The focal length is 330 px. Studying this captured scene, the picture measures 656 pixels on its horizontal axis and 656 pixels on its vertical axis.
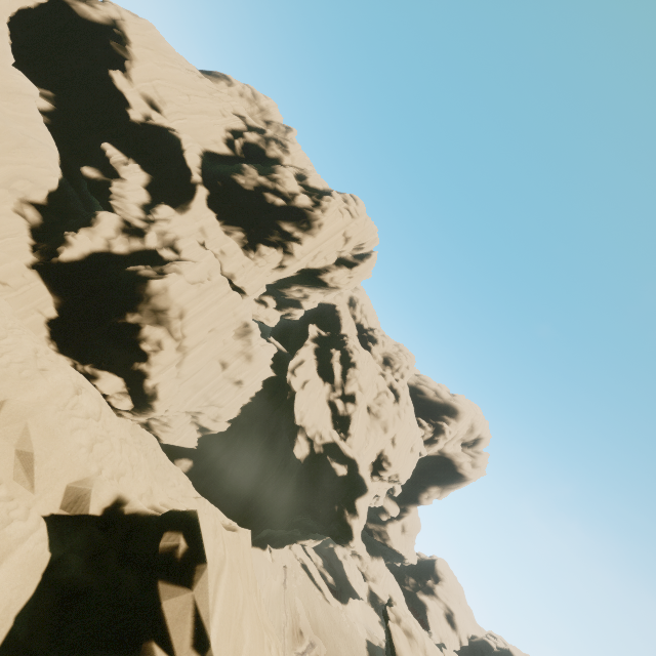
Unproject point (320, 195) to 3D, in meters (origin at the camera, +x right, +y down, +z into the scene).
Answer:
(-0.90, -15.45, 38.19)

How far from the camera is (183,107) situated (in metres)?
36.9

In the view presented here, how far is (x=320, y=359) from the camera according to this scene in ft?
165

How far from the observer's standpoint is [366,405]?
4716 cm

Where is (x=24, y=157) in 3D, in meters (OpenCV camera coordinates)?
(-22.73, -12.76, 24.53)

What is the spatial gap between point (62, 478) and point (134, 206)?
2954 centimetres

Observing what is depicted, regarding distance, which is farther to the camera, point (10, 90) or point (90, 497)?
point (10, 90)

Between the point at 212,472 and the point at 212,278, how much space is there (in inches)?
815

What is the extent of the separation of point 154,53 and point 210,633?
48258 millimetres

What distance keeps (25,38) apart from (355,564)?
9026 cm

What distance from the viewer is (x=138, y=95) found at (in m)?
33.8

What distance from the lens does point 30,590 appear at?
4.01 meters

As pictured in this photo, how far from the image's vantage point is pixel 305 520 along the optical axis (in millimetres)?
39469

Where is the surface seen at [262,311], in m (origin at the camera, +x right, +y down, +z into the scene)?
(-9.75, -2.53, 49.12)

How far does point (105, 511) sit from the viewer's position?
17.4ft

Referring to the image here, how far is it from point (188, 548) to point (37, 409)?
3.36 metres

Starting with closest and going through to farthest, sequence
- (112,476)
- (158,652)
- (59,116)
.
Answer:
(158,652) < (112,476) < (59,116)

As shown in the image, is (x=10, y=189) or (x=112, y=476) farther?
(x=10, y=189)

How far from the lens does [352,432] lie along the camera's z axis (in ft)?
137

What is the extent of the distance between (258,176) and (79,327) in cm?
2238

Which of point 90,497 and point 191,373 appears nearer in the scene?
point 90,497

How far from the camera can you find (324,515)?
116 feet

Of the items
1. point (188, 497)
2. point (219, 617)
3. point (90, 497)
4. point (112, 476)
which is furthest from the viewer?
point (188, 497)
